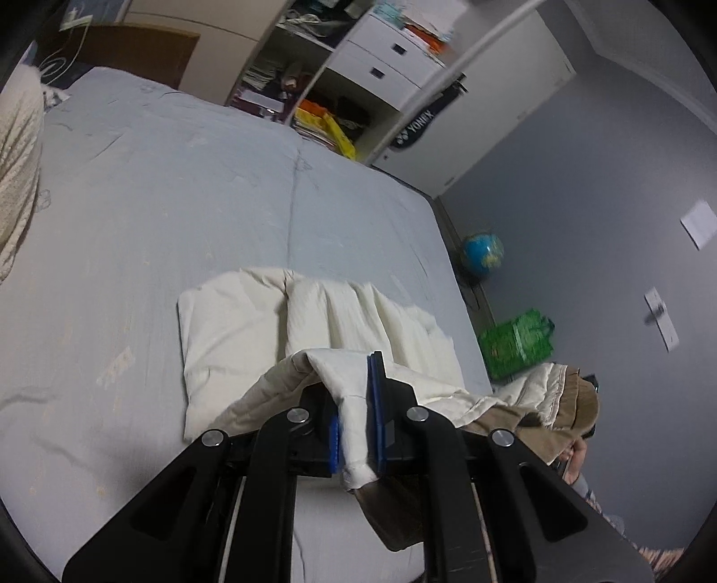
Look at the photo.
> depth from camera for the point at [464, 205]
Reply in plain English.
The point at [464, 205] sits about 7.1 feet away.
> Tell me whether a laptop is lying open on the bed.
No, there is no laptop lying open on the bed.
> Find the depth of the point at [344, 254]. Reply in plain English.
About 2.0 feet.
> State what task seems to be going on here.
Folding a cream-coloured cloth item on a bed
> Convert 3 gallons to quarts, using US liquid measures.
12 quarts
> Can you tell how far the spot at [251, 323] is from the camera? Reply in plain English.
Roughly 1.2 feet from the viewpoint.
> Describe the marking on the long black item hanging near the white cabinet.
It has the word YONEX printed on it in white letters.
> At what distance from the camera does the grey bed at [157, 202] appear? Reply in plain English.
That's 1.2 feet.
